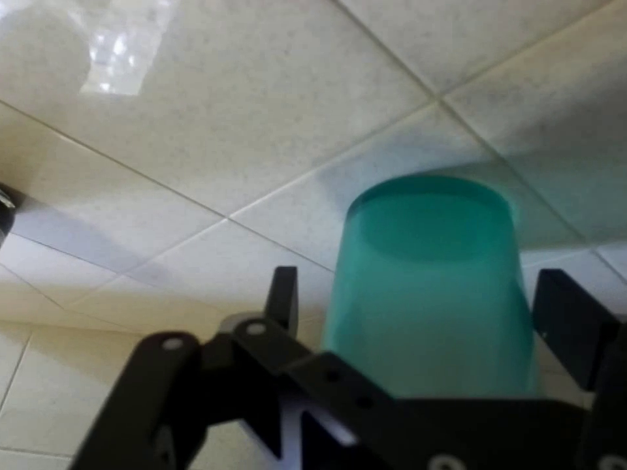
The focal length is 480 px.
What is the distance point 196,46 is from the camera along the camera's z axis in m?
0.127

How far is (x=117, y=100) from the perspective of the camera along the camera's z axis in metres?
0.150

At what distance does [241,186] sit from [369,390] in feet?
0.368

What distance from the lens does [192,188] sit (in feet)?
0.617

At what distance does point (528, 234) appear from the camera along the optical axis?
18.9 centimetres

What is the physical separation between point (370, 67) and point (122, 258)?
185mm

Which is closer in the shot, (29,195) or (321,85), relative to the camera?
(321,85)

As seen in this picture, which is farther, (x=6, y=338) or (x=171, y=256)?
(x=6, y=338)

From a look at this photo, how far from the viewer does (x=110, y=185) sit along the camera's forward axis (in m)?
0.194

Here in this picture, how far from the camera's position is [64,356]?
0.389m

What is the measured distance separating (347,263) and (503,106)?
0.067m

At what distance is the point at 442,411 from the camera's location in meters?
0.091

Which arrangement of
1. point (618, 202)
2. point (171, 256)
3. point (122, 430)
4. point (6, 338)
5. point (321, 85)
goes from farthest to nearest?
point (6, 338), point (171, 256), point (618, 202), point (321, 85), point (122, 430)

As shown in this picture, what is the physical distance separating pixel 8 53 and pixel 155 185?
0.065m

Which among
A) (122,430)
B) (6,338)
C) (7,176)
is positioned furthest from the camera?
(6,338)

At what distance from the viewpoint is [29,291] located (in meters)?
0.325

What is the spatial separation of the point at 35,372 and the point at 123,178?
0.912 ft

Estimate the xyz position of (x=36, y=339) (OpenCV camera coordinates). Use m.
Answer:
(-0.226, 0.085, 0.395)

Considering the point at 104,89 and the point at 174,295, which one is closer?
the point at 104,89

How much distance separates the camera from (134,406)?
9.1cm

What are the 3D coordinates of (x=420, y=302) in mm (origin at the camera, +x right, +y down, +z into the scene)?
(31, 19, 137)

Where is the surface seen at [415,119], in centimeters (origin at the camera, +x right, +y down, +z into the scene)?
(3.0, -3.4, 14.0)

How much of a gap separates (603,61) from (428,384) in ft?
0.300
